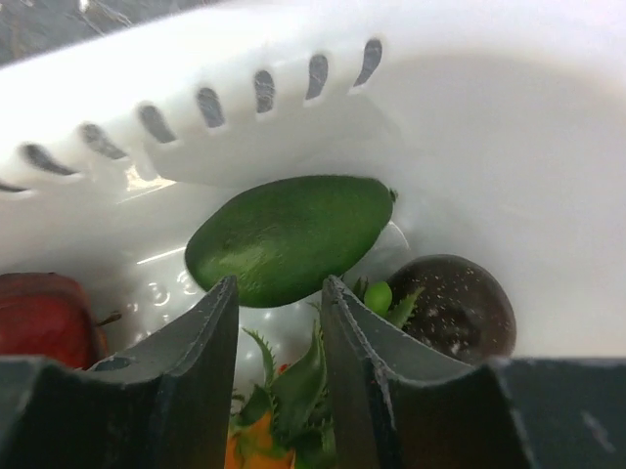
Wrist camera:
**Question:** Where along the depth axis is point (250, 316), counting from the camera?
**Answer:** Somewhere near 8.8 inches.

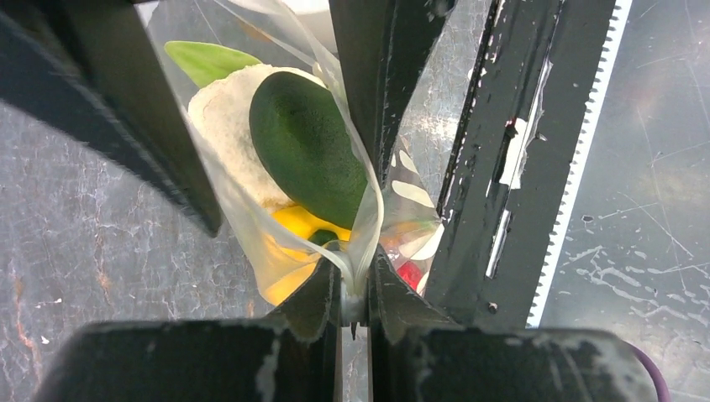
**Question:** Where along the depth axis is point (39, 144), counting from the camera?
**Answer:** Somewhere near 16.0 inches.

